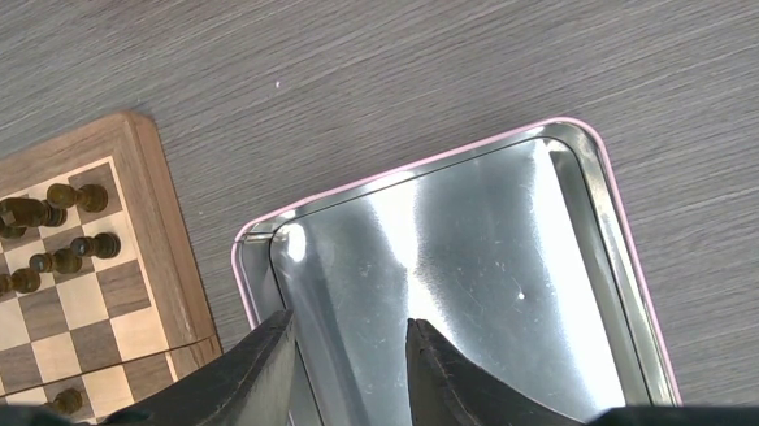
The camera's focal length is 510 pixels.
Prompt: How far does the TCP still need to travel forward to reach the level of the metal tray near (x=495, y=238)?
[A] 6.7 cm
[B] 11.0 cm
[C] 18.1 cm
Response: B

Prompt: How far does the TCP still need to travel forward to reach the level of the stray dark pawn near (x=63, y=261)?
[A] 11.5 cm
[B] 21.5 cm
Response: A

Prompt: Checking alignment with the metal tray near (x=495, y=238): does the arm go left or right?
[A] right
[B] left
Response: A

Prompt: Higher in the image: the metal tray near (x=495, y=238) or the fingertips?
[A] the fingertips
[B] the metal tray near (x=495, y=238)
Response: B

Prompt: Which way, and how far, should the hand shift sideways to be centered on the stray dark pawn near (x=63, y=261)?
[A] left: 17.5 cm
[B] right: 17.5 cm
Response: A

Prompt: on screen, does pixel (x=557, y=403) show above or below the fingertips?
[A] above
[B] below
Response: B

